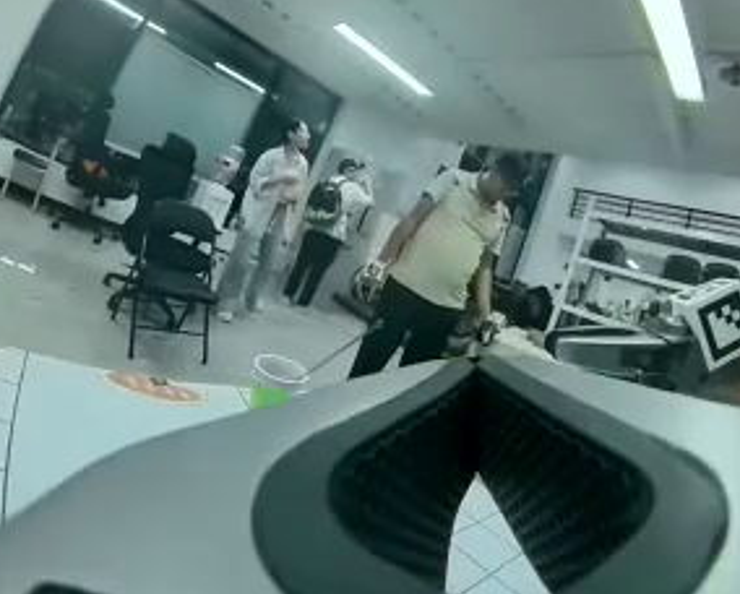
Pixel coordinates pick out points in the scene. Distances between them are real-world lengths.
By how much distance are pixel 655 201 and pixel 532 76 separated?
3.376 m

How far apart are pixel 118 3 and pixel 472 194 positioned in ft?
13.982

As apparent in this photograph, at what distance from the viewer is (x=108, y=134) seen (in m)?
3.736

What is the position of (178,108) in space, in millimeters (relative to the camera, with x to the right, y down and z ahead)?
(-2259, -1967, 4035)

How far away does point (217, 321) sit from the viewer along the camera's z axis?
3.054 m

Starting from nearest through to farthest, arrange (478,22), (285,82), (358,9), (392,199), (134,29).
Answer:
(478,22) → (358,9) → (134,29) → (285,82) → (392,199)

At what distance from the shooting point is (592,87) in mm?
2658

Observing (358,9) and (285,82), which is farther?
(285,82)

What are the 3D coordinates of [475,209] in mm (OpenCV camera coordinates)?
(524, -427, 1894)

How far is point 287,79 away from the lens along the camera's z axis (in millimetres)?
4506

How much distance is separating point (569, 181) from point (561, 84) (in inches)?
112.23

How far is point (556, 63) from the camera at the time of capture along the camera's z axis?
2579mm

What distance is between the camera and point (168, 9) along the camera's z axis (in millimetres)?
3473

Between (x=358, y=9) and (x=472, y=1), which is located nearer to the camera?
(x=472, y=1)

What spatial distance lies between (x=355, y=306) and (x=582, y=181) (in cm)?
384.4

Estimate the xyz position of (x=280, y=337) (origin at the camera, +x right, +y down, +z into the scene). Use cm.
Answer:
(-71.4, 33.1, 329.4)

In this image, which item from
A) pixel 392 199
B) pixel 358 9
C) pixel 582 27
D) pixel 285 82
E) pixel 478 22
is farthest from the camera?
pixel 392 199

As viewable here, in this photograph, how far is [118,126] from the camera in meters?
3.767

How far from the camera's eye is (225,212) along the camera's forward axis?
4.147 metres

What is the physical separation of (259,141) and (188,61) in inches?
49.46

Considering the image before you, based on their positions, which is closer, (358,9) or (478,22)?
(478,22)

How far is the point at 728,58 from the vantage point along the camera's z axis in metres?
1.512

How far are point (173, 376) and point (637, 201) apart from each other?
19.549 ft
